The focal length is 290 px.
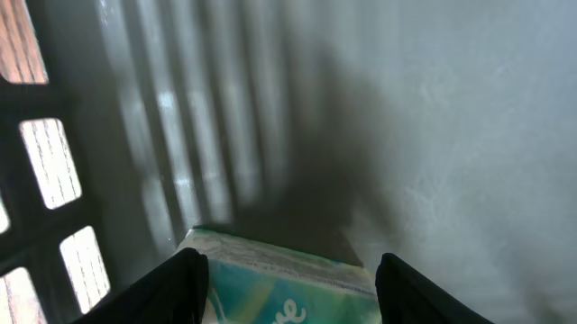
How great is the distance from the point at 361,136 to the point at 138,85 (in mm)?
82

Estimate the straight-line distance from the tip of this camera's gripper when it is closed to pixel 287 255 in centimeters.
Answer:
1.7

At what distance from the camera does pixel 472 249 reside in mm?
119

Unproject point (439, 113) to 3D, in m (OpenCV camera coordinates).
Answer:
(0.055, -0.018, 0.108)

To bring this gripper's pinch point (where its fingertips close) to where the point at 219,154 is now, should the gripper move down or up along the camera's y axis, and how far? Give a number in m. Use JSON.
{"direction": "up", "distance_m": 0.037}

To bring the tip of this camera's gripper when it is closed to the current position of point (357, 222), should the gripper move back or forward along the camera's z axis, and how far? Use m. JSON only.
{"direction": "forward", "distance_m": 0.021}

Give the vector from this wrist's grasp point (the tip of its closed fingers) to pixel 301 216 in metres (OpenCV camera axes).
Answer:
(0.006, -0.013, 0.019)

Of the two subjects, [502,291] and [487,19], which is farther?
[502,291]

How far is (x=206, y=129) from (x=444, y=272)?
11.2 centimetres

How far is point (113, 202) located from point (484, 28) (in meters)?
0.149

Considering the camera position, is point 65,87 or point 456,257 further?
point 456,257

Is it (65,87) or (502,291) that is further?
(502,291)

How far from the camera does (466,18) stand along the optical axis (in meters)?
0.101

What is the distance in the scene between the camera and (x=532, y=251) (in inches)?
4.72

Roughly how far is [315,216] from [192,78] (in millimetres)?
68

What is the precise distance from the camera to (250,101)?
4.15 inches

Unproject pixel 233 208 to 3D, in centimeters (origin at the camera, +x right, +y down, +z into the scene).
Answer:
(-2.2, 1.8, 11.3)

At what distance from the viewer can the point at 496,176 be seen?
113 mm

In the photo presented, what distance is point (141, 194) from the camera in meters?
0.111

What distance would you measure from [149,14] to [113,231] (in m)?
0.080

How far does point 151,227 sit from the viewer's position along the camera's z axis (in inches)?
4.46

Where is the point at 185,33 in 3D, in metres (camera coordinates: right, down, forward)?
(-0.036, -0.044, 0.100)

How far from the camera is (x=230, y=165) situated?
11.0cm

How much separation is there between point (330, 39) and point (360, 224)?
0.070 meters

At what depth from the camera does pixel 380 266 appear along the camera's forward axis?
3.67 inches
